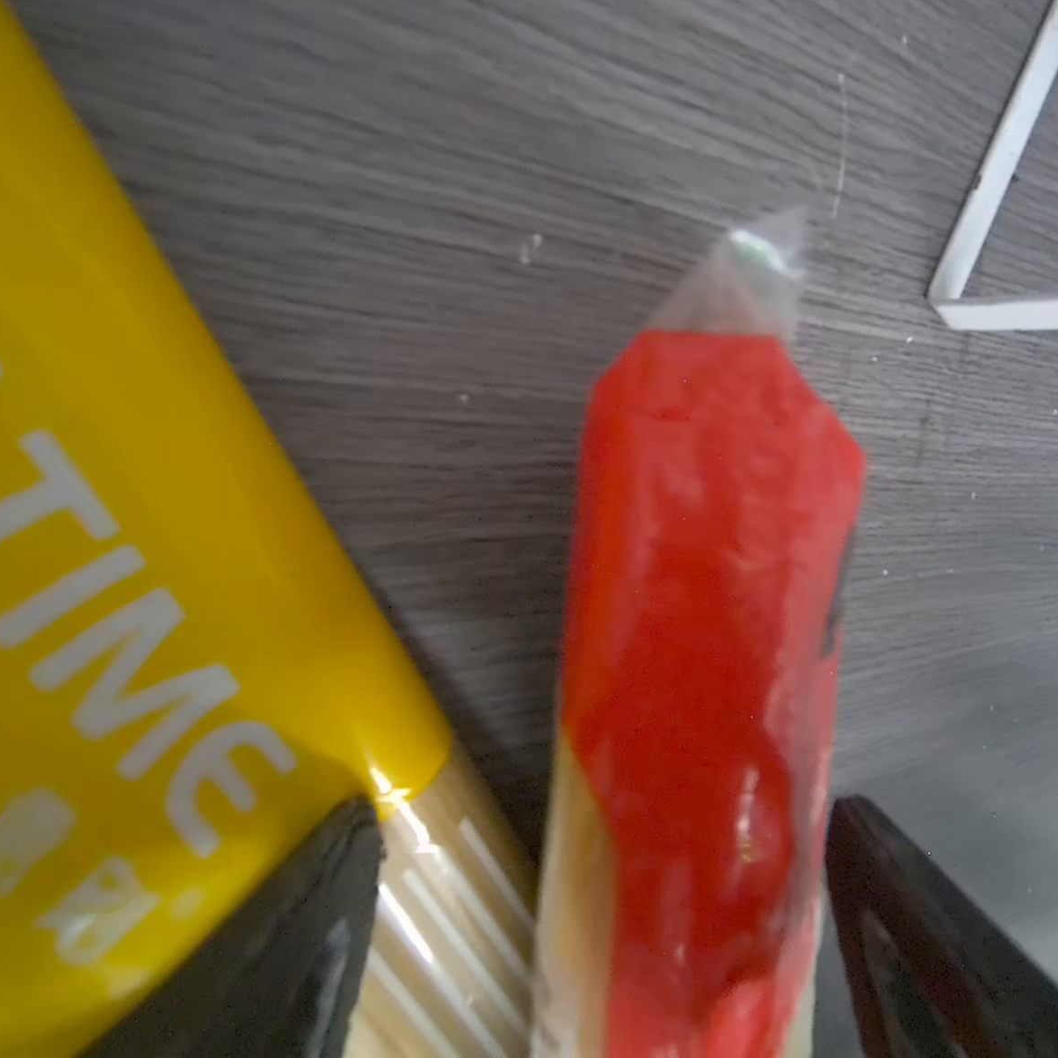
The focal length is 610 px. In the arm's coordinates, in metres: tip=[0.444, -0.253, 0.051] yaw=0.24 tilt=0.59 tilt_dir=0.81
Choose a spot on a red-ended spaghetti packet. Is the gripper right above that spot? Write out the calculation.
Red-ended spaghetti packet: at (730, 870)
Going straight down, the gripper lands at: (593, 841)
Gap right in the image ~ 0.007 m
Gap up in the image ~ 0.008 m, ignoring height (the point only appears below the landing spot because of the viewpoint)
Image right, in the arm's axes = (cos(yaw), sin(yaw)) = (cos(0.24), sin(0.24)) = (0.971, 0.238)
Image up, in the arm's axes = (-sin(yaw), cos(yaw)) = (-0.238, 0.971)
Move = gap right * image right + gap up * image up = 0.007 * (0.971, 0.238) + 0.008 * (-0.238, 0.971) = (0.005, 0.009) m
New position = tip + move = (0.444, -0.253) + (0.005, 0.009) = (0.449, -0.244) m
Distance to move = sqrt(0.005**2 + 0.009**2) = 0.010 m
Lined up (within 0.02 m)? 0.010 < 0.02, so yes
